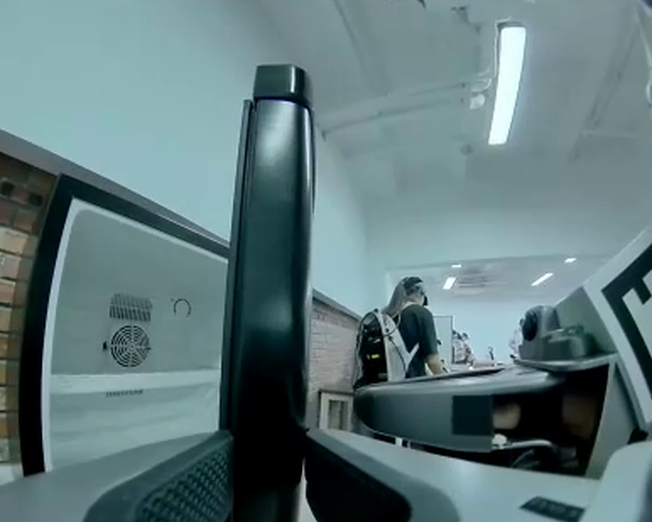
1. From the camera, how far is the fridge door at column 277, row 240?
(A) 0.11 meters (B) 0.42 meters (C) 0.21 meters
(A) 0.11 meters
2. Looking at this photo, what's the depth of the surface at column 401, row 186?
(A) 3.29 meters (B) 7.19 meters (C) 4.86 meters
(A) 3.29 meters
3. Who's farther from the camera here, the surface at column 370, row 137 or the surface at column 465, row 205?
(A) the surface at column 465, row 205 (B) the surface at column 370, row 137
(A) the surface at column 465, row 205
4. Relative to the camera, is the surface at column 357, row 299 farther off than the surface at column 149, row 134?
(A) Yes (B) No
(A) Yes
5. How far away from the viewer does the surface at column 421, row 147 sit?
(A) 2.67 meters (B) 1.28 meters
(A) 2.67 meters
